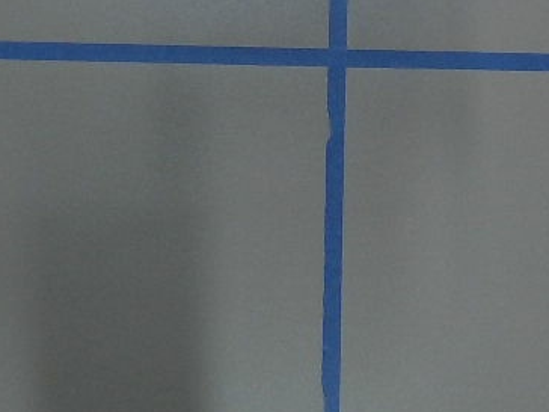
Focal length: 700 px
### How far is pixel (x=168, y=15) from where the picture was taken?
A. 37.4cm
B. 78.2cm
A. 37.4cm

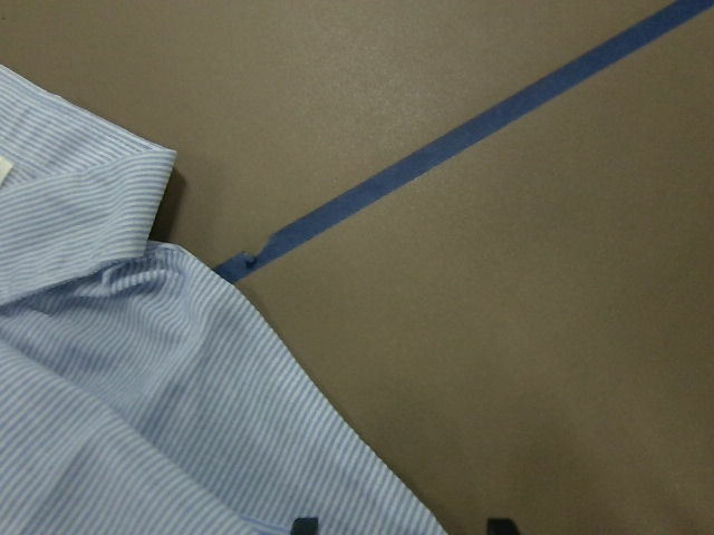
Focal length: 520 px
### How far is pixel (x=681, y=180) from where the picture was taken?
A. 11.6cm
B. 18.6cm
B. 18.6cm

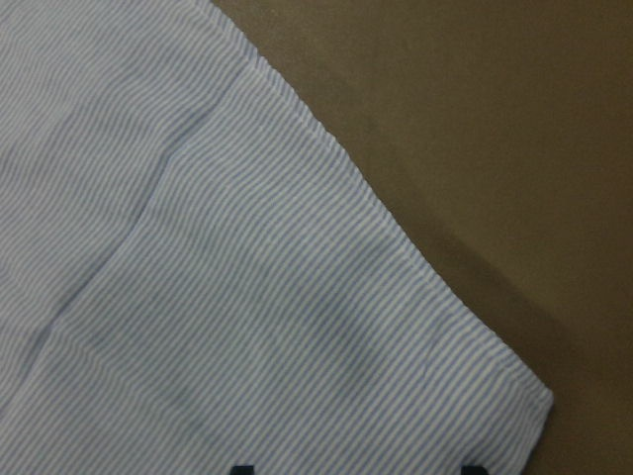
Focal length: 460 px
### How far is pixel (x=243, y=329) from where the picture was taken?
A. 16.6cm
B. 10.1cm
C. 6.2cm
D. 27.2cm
A. 16.6cm

